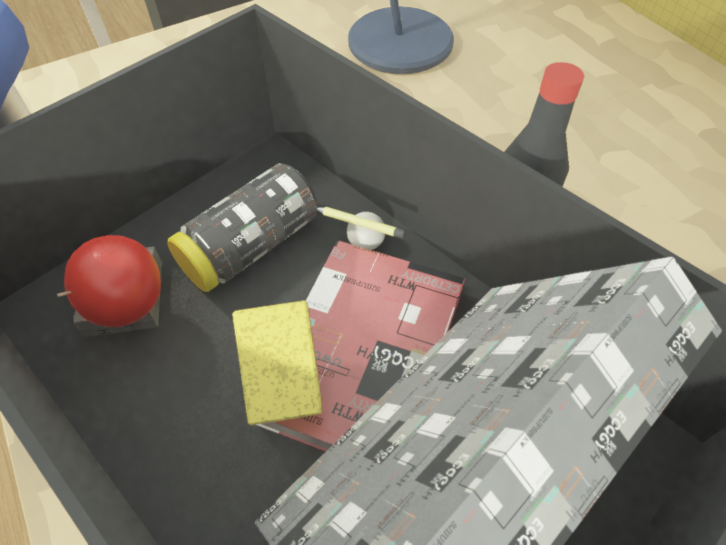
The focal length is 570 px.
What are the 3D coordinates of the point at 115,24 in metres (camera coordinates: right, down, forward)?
(-1.069, -1.069, 2.455)

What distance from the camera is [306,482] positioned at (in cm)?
41.4

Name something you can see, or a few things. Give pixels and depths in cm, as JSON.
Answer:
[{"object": "ball", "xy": [365, 233], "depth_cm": 59.6}, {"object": "sponge", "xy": [278, 362], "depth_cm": 45.9}, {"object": "jar", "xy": [243, 226], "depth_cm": 56.5}]

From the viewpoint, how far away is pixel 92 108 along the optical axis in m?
0.540

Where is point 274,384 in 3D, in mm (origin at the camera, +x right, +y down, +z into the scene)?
(-71, 90, 458)

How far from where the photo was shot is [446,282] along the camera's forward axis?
56.9cm

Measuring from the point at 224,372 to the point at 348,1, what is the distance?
0.675m

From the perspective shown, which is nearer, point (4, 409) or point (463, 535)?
point (463, 535)

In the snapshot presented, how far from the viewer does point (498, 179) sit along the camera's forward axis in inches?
19.29

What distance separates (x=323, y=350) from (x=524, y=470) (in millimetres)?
268

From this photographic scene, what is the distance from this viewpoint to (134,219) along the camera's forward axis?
656mm

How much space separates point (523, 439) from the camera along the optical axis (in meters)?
0.288

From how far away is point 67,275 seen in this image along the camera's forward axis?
491 millimetres

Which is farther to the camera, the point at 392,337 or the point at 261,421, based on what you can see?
the point at 392,337

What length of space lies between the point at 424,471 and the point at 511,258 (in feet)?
0.911

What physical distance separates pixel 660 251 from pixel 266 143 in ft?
1.603

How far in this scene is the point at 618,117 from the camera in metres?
0.759

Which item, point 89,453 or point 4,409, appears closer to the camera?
point 4,409
